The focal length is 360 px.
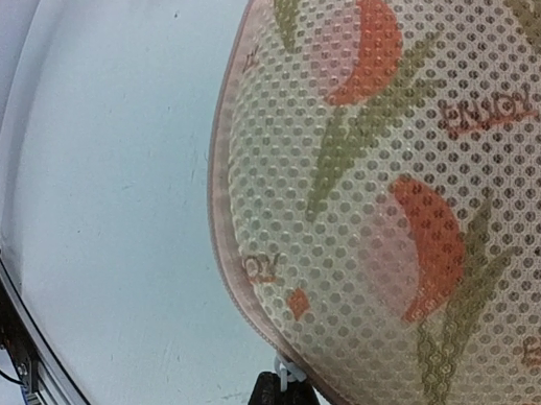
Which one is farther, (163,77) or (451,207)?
(163,77)

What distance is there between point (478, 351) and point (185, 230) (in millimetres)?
161

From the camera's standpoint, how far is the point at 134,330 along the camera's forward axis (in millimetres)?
223

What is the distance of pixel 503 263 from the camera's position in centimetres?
6.2

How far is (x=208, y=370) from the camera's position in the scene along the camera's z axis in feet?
0.612

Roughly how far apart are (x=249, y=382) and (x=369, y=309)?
0.416 ft

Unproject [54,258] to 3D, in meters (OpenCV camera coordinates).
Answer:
(-0.201, 0.051, 0.291)

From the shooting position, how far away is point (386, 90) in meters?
0.075

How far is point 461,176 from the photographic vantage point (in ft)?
0.219

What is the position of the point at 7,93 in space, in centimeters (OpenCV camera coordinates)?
(-37.6, -15.6, 40.3)

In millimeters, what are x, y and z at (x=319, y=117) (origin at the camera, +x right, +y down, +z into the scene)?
(11, -20, 80)

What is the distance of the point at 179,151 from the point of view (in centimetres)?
19.9

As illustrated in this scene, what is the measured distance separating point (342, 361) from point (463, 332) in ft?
0.090

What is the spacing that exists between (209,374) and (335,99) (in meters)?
0.169

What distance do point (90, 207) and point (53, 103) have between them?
0.443ft

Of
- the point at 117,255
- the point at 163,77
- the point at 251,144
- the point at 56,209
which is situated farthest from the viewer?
the point at 56,209

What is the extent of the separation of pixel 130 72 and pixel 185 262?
0.459 ft

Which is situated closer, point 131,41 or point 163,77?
point 163,77

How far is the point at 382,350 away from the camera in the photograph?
0.231ft

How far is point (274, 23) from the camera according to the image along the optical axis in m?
0.090

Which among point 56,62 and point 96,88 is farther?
point 56,62

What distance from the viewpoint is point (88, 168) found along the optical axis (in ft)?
0.836

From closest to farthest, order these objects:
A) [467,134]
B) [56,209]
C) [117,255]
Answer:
[467,134], [117,255], [56,209]
